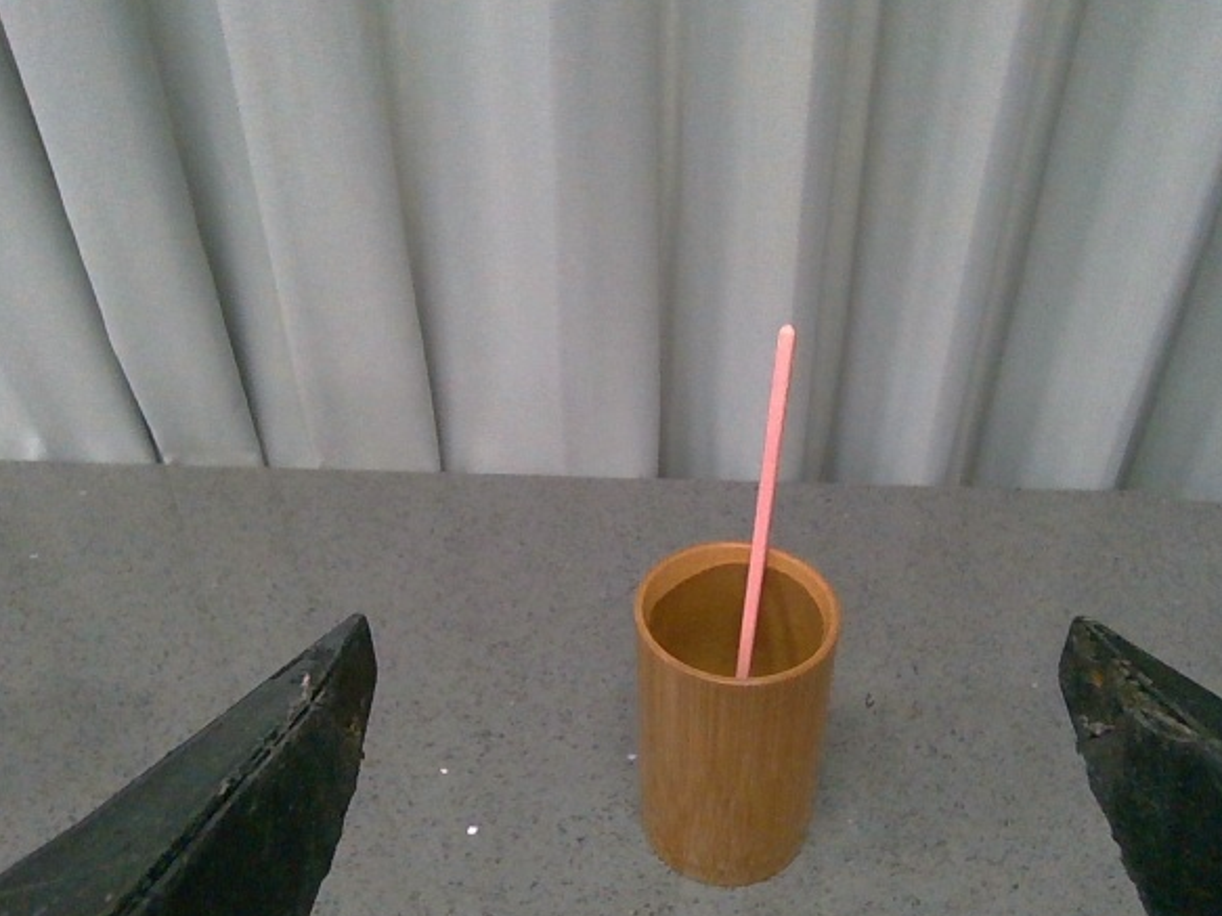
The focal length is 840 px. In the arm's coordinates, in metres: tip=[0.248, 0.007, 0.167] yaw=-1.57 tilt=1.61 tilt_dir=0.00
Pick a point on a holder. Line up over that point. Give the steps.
Holder: pixel (732, 757)
Going straight down, the gripper lands: below the image
Offset right in the image ≈ 0.024 m
Offset up in the image ≈ 0.149 m
Image right, in the arm's axes = (cos(yaw), sin(yaw)) = (cos(-1.57), sin(-1.57)) = (0.001, -1.000)
Image up, in the arm's axes = (-sin(yaw), cos(yaw)) = (1.000, 0.001)
Move = offset right × image right + offset up × image up = 0.024 × (0.001, -1.000) + 0.149 × (1.000, 0.001) = (0.149, -0.024) m
New position = tip + move = (0.248, 0.007) + (0.149, -0.024) = (0.397, -0.017) m
Length of the move = √(0.149² + (-0.024)²) = 0.151 m
Already lined up (within 0.02 m)? 0.151 ≥ 0.02, so no
